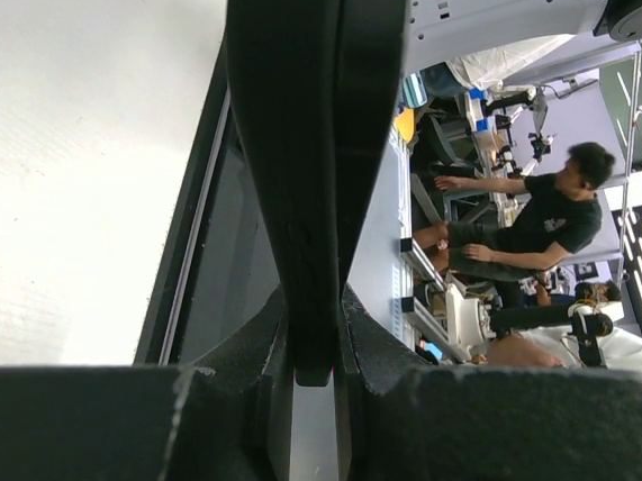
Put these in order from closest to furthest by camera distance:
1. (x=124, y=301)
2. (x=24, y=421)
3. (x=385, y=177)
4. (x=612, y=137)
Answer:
1. (x=24, y=421)
2. (x=124, y=301)
3. (x=385, y=177)
4. (x=612, y=137)

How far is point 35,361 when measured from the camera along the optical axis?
0.797ft

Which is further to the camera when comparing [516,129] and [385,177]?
[516,129]

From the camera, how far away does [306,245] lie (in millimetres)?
78

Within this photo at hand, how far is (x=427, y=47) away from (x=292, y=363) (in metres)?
0.384

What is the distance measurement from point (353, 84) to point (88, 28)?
33.7 cm

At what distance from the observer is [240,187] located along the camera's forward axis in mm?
438

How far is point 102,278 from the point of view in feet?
0.951

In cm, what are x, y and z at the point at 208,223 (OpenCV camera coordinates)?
(-10.0, -1.5, 39.1)

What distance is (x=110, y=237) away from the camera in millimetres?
300

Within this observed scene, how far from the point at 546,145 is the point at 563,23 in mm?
4032

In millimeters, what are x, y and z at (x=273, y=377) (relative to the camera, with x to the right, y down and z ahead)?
(-8, 22, 71)

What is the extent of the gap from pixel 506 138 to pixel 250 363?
4.086 meters

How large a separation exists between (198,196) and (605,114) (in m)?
4.418

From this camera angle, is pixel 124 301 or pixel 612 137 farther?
pixel 612 137

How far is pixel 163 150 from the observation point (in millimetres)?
359

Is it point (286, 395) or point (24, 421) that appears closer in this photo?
point (24, 421)

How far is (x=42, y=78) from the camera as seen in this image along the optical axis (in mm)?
274

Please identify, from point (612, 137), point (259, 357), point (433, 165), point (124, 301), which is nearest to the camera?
point (259, 357)

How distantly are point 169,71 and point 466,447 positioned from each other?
411 mm

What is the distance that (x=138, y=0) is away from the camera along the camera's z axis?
1.184ft

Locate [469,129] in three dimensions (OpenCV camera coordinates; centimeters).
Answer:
(82.8, -61.8, 245.3)

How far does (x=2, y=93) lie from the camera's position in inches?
9.86
